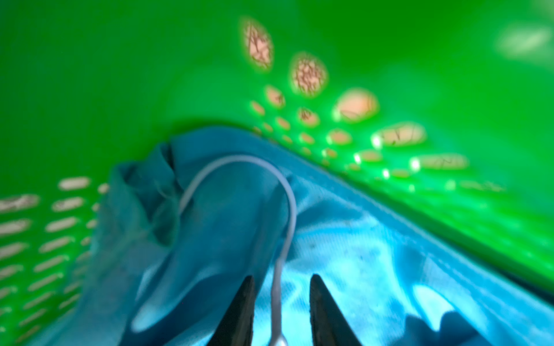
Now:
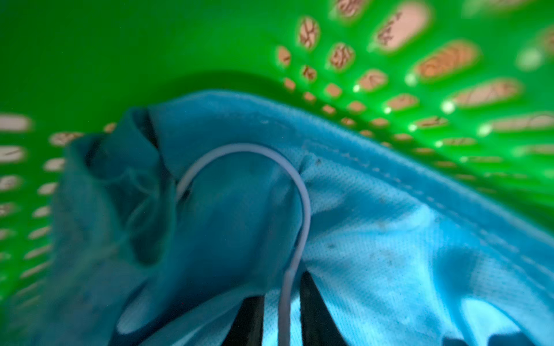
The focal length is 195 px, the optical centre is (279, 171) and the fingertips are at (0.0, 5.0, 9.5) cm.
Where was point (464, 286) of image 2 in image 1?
[415, 275]
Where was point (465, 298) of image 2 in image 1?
[415, 284]
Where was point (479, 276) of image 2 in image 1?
[424, 267]
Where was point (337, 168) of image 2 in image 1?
[309, 183]
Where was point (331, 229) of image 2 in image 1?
[310, 224]
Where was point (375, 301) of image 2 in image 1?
[350, 288]
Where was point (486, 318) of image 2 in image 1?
[433, 301]
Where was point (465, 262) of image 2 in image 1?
[415, 256]
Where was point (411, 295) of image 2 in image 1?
[380, 286]
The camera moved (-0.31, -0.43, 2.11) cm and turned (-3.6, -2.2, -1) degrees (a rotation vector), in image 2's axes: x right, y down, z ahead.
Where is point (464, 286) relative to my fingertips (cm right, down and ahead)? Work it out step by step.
Same point in image 1: (415, 275)
Lens distortion: small
With the camera's turn undone = (415, 275) rotated by (3.6, 2.2, 1) degrees = (420, 265)
Parallax in x = 420 - 464 = -44 px
Pixels from centre = 420 - 279 = 141 px
Depth = (focal length · move right - pixels from centre · move ahead) / parallax = (195 · (-0.31) - 141 · 2.11) / (-44) = (-60.45 - 297.51) / (-44) = -357.96 / (-44) = 8.1 cm
Right of the camera ≈ 7.8 cm
Down from the camera ≈ 4.5 cm
Offset = (right, down, depth) - fingertips = (7.8, 4.5, 8.1) - (0.0, 5.0, 9.5) = (7.8, -0.5, -1.4) cm
If I closed now, would that point be between the fingertips? no
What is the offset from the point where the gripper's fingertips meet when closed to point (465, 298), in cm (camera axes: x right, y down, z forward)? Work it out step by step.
Same point in image 1: (415, 284)
Lens distortion: small
With the camera's turn undone = (415, 284) rotated by (3.6, 2.2, 1) degrees = (420, 273)
Parallax in x = 420 - 465 = -45 px
Pixels from centre = 420 - 279 = 141 px
Depth = (focal length · move right - pixels from centre · move ahead) / parallax = (195 · (-0.31) - 141 · 2.11) / (-45) = (-60.45 - 297.51) / (-45) = -357.96 / (-45) = 8.0 cm
Right of the camera ≈ 7.6 cm
Down from the camera ≈ 4.9 cm
Offset = (right, down, depth) - fingertips = (7.6, 4.9, 8.0) - (0.0, 5.0, 9.5) = (7.6, -0.1, -1.5) cm
If I closed now, would that point be between the fingertips? no
